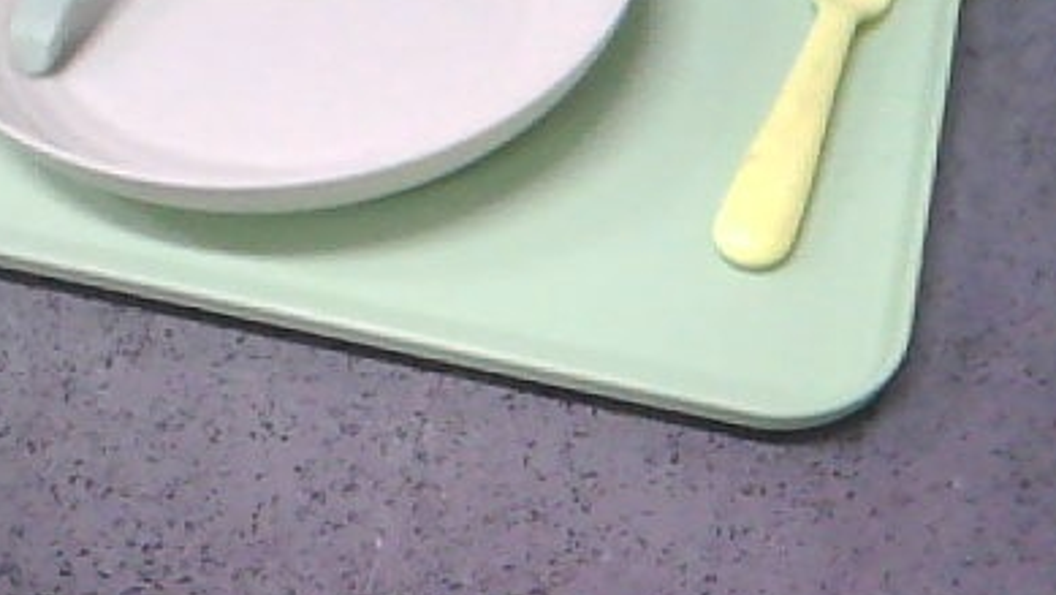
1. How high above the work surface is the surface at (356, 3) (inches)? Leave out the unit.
0.0
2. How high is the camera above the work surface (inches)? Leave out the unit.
11.2
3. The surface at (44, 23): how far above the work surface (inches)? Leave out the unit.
0.6
